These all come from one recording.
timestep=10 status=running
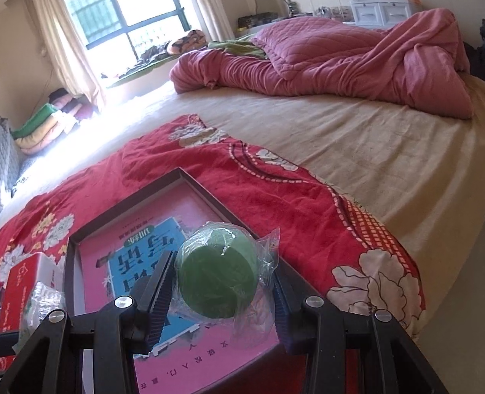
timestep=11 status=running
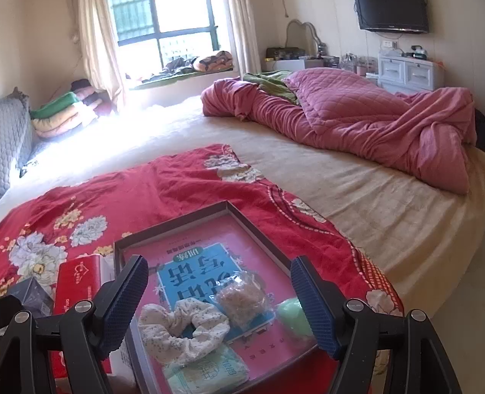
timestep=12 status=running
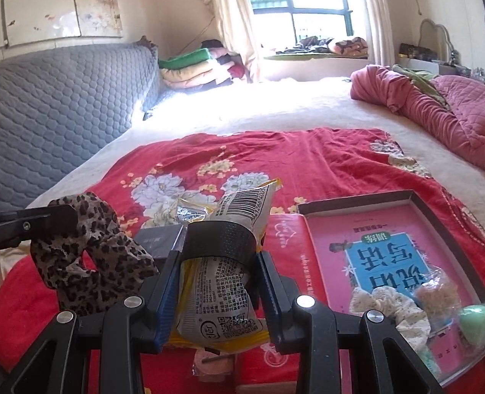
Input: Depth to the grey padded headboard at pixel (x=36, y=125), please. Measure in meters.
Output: 0.573
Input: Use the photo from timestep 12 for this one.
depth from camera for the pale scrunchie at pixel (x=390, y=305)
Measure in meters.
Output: 0.187
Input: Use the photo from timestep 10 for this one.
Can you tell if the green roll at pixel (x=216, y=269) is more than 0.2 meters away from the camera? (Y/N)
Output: N
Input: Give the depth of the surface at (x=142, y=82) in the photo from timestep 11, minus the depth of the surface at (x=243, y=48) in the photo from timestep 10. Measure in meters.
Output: 1.661
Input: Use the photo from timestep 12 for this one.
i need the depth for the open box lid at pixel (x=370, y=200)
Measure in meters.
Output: 0.342
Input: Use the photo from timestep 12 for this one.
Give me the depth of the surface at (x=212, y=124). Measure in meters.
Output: 0.900
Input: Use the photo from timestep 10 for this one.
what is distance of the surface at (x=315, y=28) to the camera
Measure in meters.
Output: 0.671
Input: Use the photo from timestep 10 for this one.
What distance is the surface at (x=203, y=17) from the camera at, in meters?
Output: 2.294
